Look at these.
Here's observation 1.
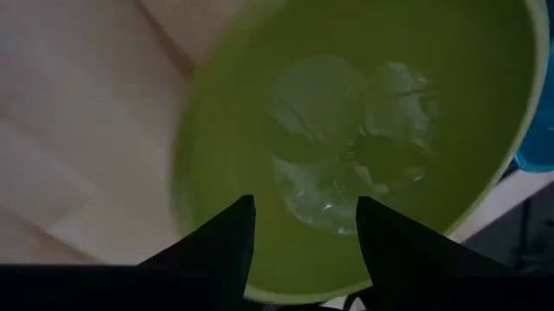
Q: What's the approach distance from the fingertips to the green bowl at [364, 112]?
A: 10.2 cm.
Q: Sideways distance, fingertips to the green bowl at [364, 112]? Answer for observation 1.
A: Right 5.0 cm.
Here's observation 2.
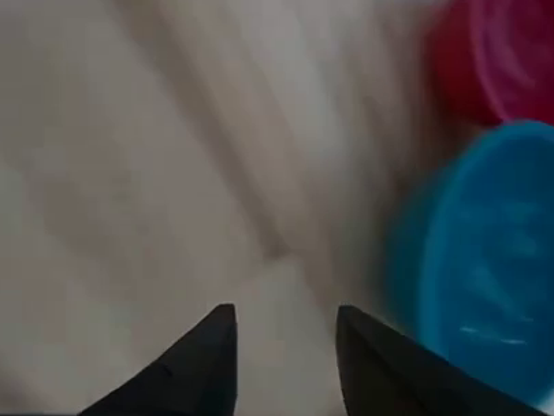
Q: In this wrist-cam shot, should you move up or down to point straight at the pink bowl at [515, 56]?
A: Up.
